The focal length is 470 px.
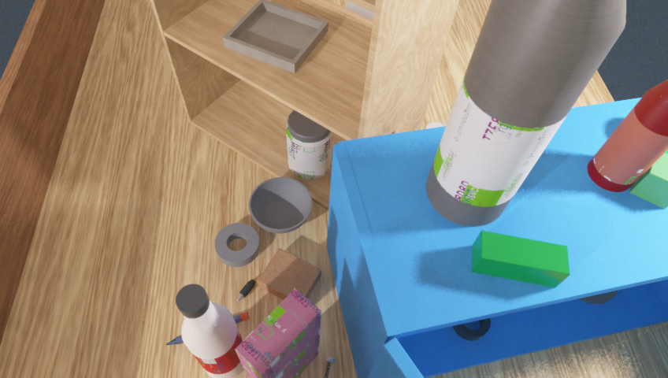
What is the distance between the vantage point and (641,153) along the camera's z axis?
470 millimetres

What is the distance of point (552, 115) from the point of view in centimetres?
35.4

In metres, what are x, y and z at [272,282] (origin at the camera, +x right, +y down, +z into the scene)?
(-0.091, 0.138, 0.696)

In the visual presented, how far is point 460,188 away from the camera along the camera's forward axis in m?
0.449

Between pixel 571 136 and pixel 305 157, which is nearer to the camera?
pixel 571 136

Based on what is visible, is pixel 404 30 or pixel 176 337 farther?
pixel 176 337

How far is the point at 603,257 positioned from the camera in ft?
1.569

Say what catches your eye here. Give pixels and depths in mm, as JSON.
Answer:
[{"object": "bottle", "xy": [209, 332], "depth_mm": 508}, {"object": "bowl", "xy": [280, 205], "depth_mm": 795}, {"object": "box", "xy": [283, 340], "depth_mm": 497}, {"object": "block", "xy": [520, 259], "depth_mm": 437}]

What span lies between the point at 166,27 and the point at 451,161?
20.12 inches

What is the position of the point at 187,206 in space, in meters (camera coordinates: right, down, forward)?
(-0.245, 0.030, 0.790)

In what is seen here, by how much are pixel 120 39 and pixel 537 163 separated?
885mm

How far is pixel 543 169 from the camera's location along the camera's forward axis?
0.538m

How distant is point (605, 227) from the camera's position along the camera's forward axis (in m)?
0.498

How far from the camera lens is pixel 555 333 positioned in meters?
0.684

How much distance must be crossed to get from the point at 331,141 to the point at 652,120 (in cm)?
44.5

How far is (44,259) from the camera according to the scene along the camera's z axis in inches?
28.63

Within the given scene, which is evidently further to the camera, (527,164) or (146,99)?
(146,99)

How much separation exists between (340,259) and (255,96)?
0.437 m
